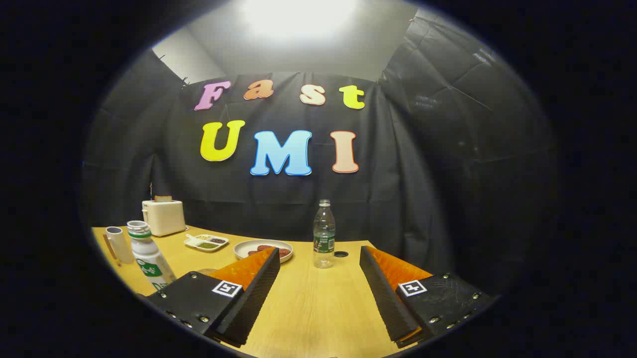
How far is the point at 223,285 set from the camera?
0.206 ft

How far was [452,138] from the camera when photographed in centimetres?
54.1

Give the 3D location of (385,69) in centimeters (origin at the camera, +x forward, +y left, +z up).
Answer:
(90.6, -50.7, 107.1)

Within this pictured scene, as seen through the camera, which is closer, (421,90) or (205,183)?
(421,90)

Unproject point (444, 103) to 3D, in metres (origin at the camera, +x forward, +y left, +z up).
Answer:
(0.526, -0.594, 0.462)

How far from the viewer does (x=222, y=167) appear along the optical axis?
867 mm

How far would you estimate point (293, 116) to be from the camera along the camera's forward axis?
3.035 ft

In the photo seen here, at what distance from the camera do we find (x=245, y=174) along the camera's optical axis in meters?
0.870

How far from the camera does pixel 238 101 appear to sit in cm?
93.1

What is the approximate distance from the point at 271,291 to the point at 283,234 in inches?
22.56

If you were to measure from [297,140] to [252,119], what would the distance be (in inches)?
14.54

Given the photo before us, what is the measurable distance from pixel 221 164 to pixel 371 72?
146.0 cm

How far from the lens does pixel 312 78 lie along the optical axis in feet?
3.222

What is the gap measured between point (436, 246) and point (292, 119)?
3.753 ft

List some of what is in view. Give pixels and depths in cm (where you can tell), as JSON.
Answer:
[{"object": "white cup", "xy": [120, 243]}, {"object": "white bottle", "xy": [148, 256]}, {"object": "cream toaster", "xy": [163, 216]}, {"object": "clear plastic bottle", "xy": [324, 233]}, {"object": "plate", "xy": [249, 246], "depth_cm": 50.8}, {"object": "wooden table", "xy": [309, 308]}]

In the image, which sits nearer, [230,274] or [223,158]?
[230,274]

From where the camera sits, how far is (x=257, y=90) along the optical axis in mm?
943
